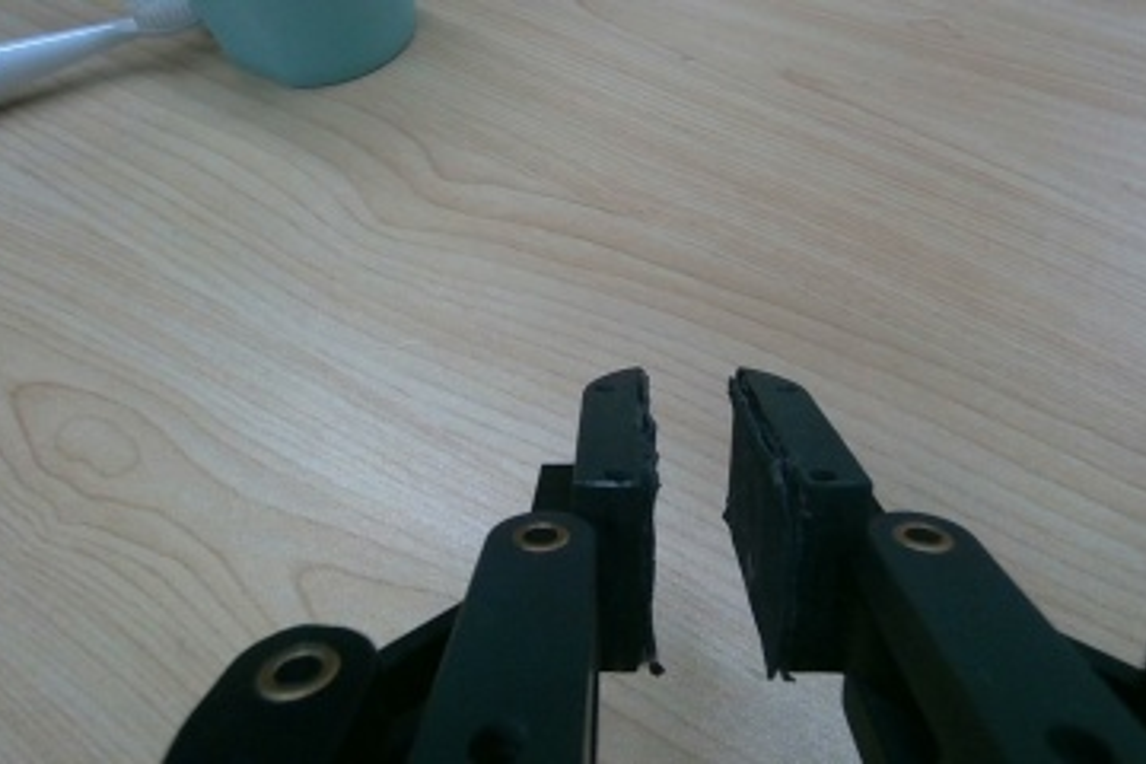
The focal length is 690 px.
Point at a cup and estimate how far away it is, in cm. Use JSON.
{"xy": [310, 42], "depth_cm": 23.2}
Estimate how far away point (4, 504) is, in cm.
15.9
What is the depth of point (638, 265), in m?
0.20
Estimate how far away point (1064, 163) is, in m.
0.22
